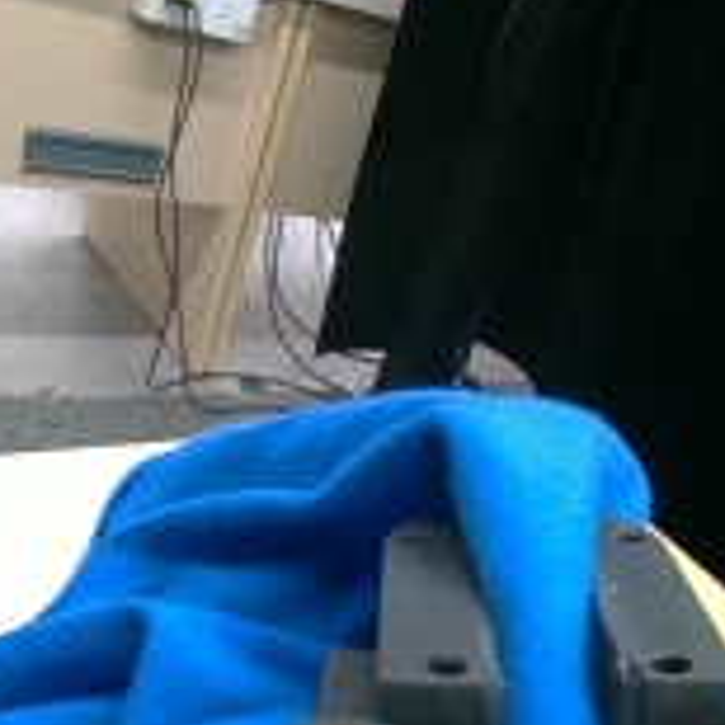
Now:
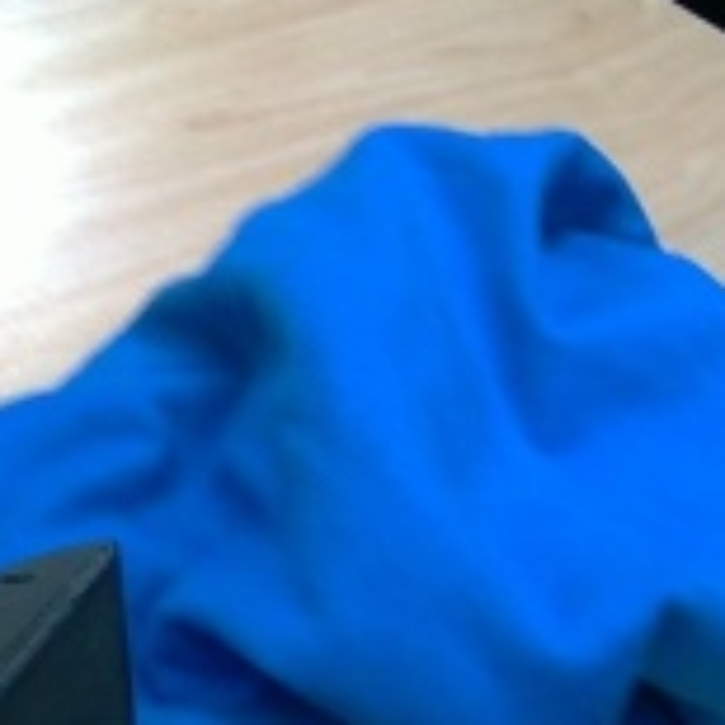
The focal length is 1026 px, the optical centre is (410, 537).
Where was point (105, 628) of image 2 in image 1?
on the gripper
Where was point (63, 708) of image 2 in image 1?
on the gripper
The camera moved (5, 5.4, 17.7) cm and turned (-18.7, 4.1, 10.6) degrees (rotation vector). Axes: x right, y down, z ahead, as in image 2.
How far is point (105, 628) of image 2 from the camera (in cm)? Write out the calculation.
Match in image 1: it moves with the camera, so can't triangulate
Estimated depth ≈ 8.8 cm
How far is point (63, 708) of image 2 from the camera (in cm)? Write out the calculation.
Match in image 1: it moves with the camera, so can't triangulate
Estimated depth ≈ 8.0 cm
